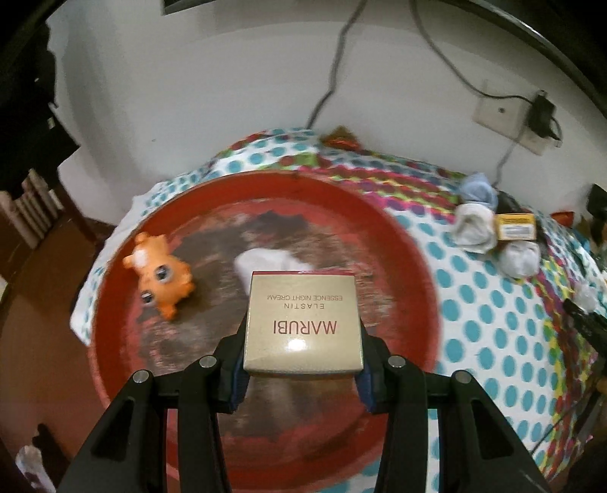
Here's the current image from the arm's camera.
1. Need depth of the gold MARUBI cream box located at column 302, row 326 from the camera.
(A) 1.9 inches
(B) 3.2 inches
B
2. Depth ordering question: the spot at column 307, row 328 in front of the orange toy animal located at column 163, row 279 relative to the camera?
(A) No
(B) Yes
B
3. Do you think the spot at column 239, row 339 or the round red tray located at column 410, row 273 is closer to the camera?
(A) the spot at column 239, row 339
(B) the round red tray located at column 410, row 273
A
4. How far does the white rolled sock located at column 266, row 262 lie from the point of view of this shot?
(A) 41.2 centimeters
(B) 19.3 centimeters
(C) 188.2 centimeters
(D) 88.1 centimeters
B
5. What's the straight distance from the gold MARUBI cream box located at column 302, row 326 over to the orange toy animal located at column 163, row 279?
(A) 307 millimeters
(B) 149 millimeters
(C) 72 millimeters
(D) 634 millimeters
B
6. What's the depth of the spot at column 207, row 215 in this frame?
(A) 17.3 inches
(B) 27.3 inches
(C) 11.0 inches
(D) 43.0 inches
C
